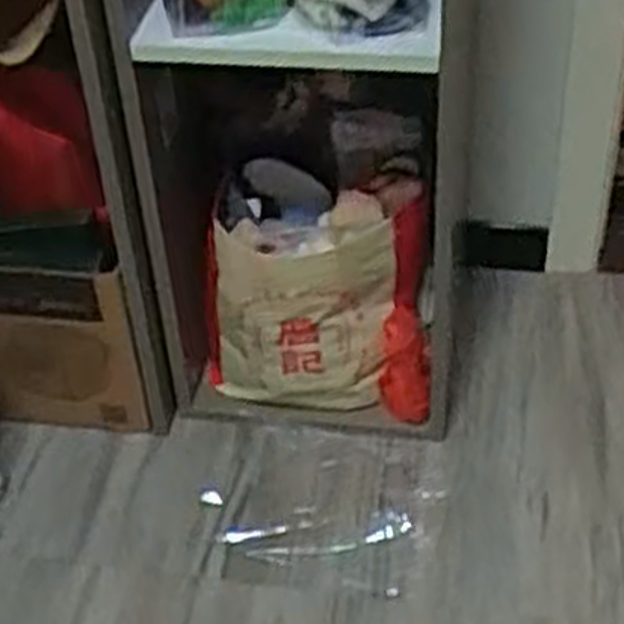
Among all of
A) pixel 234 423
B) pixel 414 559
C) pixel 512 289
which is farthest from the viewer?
pixel 512 289

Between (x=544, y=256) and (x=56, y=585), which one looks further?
(x=544, y=256)

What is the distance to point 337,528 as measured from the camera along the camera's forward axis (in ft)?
4.49

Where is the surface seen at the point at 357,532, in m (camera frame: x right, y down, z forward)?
(0.053, 0.260, 1.359)

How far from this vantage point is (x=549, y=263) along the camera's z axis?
5.693 feet

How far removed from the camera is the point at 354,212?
1.39 m

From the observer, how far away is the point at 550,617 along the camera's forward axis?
4.203 ft

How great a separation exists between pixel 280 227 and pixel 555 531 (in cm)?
48.1

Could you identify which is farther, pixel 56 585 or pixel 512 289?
pixel 512 289

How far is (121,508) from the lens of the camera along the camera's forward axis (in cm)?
140.1

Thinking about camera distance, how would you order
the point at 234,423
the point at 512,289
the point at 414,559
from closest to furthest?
the point at 414,559
the point at 234,423
the point at 512,289

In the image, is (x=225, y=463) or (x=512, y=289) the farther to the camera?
(x=512, y=289)

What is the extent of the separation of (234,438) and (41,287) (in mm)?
308

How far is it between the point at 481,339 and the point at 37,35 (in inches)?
27.31

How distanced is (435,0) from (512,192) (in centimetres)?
59.2

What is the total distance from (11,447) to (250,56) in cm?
66.3

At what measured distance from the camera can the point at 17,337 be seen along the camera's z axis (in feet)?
4.72

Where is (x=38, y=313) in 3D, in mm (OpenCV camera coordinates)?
(-330, 2, 1403)

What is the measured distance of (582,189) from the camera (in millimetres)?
1746

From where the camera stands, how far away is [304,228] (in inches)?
52.95

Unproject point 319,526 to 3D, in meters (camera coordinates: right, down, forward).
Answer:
(0.009, 0.255, 1.373)

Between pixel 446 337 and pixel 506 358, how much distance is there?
155mm

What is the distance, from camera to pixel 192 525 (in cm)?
137.8
